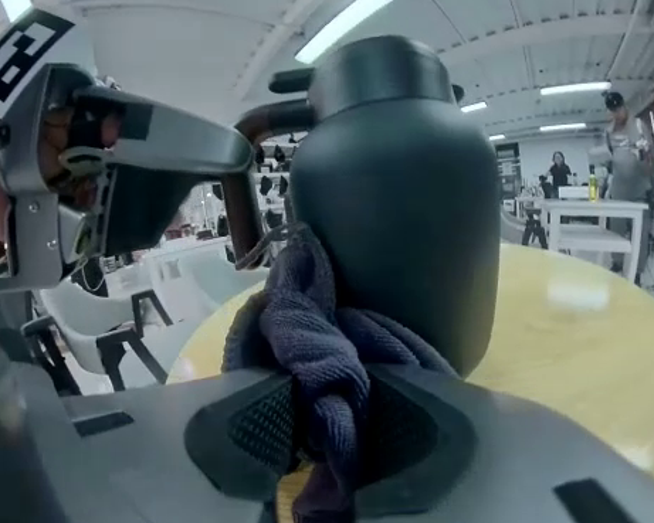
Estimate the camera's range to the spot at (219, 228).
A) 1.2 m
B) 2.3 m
B
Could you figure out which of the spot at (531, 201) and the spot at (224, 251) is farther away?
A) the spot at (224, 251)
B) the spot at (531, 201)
B
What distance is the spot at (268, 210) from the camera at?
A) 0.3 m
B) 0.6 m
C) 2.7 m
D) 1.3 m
C
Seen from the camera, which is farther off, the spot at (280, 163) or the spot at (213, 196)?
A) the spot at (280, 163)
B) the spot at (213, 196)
A
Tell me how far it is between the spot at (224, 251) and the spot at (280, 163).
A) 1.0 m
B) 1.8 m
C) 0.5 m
B
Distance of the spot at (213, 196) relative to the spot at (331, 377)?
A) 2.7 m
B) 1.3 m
A
